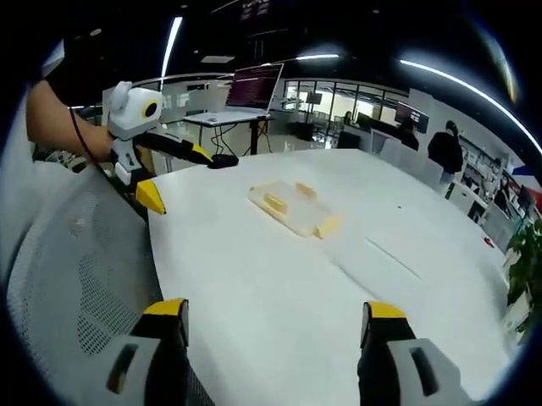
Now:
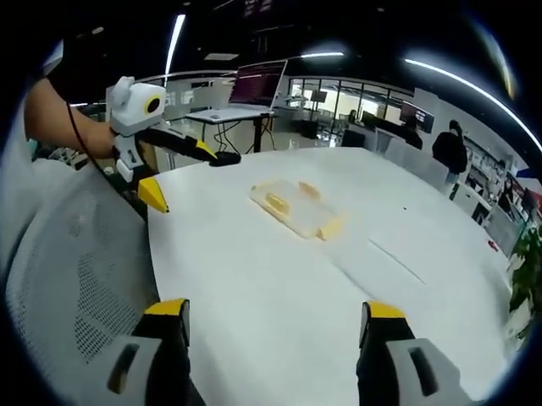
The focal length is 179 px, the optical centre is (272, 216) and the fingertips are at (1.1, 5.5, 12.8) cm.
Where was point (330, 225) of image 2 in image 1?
[326, 223]
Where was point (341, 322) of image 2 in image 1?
[342, 318]
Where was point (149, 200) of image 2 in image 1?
[147, 202]
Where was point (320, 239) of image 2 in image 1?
[317, 238]
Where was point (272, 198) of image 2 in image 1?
[270, 198]
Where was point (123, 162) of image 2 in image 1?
[121, 165]
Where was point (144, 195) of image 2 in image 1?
[142, 197]
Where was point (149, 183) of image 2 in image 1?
[147, 186]
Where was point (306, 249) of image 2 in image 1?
[305, 249]
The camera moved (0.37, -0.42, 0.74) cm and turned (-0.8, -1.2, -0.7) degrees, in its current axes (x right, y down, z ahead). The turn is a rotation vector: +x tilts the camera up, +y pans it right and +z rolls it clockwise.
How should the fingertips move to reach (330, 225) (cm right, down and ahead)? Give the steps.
In image 1: (326, 223)
Lens distortion: small
Without the rotation = (326, 223) rotated by (0.8, 1.2, 0.7) degrees = (330, 221)
Shift in y = 221 - 225 = -4 px, too small to triangulate
Depth by eye ~ 31.5 cm
Right of the camera ~ 10.6 cm
Down from the camera ~ 1.5 cm
From the fingertips = (right, down, depth) - fingertips = (10.6, 1.5, 31.5) - (1.1, 5.5, 12.8) = (9.5, -4.0, 18.7) cm
Is that point where the fingertips would close? no
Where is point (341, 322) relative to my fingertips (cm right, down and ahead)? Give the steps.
In image 1: (342, 318)
Lens distortion: too large to triangulate
Depth by eye ~ 17.6 cm
Right of the camera ~ 8.3 cm
Down from the camera ~ 12.8 cm
From the fingertips = (right, down, depth) - fingertips = (8.3, 12.8, 17.6) - (1.1, 5.5, 12.8) = (7.2, 7.3, 4.8) cm
Is that point where the fingertips would close? no
